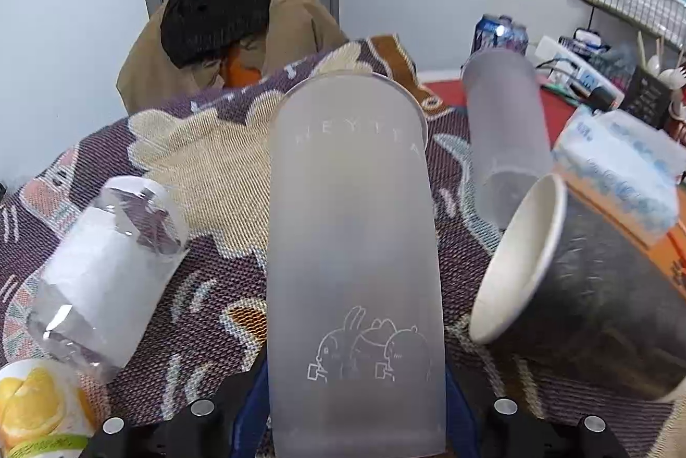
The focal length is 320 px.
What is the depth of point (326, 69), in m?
0.29
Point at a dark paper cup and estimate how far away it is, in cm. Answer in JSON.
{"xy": [568, 294], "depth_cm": 9.9}
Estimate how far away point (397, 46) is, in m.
0.31
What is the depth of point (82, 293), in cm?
10.9
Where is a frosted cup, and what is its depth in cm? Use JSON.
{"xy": [357, 346], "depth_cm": 9.8}
